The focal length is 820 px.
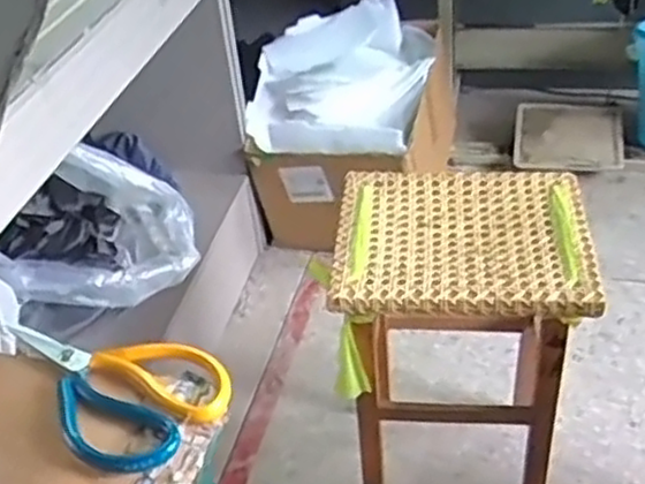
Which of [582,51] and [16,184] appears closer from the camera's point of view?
[16,184]

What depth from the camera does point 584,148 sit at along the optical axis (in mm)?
2102

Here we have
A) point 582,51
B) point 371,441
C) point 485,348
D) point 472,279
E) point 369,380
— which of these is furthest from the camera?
point 582,51

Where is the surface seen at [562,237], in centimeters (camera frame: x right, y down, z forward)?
(32.1, -0.4, 111.0)

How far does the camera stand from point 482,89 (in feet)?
8.033

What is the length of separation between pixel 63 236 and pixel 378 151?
2.182ft

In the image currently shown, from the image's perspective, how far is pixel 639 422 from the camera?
1.474m

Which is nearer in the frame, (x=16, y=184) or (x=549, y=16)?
(x=16, y=184)

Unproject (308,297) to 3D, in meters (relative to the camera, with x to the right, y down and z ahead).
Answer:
(-0.032, 0.125, 1.820)

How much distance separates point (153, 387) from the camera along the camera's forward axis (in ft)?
1.764

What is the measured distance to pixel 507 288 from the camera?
1049 mm

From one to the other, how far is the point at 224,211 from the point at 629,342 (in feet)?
3.004

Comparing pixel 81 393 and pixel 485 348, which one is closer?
pixel 81 393

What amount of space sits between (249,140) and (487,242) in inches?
31.04

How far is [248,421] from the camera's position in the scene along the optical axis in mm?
1580

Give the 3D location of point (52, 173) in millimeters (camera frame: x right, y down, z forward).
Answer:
(-412, -103, 1252)

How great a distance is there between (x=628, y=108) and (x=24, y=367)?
6.458 ft

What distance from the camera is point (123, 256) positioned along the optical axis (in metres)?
1.378

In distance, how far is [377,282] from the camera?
1.075 meters

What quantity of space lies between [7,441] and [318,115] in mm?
1405

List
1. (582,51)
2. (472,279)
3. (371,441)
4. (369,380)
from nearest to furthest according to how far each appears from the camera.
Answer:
(472,279), (369,380), (371,441), (582,51)

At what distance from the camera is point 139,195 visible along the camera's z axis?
131.1cm

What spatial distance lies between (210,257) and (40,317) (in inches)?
28.51
